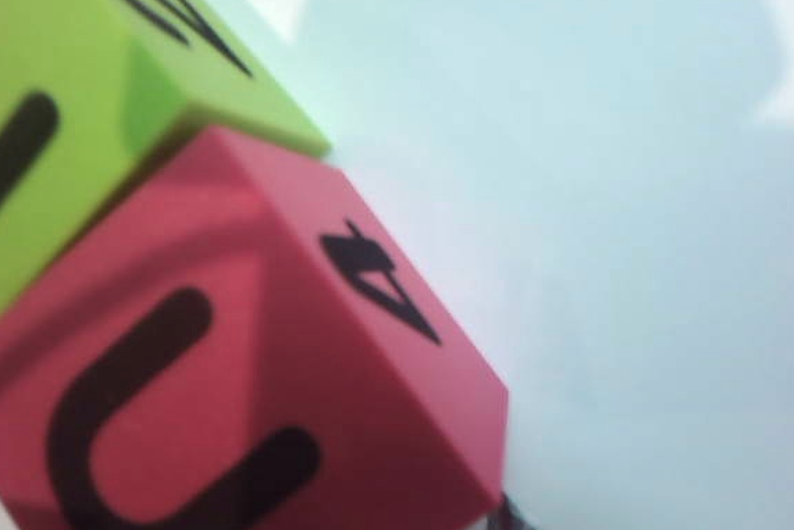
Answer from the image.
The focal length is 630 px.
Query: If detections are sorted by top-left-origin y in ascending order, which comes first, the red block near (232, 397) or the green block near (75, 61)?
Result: the green block
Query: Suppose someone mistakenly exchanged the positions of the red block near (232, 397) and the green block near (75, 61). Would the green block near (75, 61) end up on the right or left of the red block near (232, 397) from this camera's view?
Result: right
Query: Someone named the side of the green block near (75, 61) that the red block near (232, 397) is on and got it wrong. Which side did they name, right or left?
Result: left
